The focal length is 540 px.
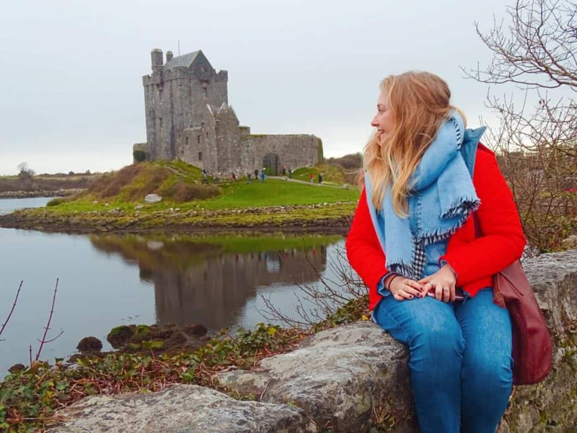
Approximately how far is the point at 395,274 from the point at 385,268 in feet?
0.27

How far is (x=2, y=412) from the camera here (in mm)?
2125

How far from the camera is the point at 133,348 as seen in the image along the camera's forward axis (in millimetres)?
11398

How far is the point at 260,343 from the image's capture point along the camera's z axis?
3873mm

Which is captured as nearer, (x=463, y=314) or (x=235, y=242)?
(x=463, y=314)

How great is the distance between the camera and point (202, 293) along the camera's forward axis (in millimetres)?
16891

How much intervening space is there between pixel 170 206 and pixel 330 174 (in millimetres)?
15894

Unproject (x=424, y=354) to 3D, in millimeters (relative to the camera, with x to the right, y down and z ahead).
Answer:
(649, 660, 2566)

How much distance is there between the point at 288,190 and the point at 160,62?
55.5ft

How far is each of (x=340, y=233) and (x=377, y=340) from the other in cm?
2518

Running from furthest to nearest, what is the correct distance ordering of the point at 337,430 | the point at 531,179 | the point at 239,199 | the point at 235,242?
the point at 239,199
the point at 235,242
the point at 531,179
the point at 337,430

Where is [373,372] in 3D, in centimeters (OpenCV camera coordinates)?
(41, 74, 256)

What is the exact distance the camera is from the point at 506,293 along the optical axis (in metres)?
2.71

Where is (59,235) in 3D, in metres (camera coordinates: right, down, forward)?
(-14.83, 1.22, 34.84)

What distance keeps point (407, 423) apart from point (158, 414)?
1.29 metres

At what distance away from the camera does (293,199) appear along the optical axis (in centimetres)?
3916

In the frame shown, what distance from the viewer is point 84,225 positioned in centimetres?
3881

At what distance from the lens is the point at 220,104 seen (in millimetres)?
46562

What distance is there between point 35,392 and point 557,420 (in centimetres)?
304

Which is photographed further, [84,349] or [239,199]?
[239,199]

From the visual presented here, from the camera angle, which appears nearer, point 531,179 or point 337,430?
point 337,430

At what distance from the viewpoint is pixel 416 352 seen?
2.61m

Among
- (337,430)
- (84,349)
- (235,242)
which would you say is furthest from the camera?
(235,242)
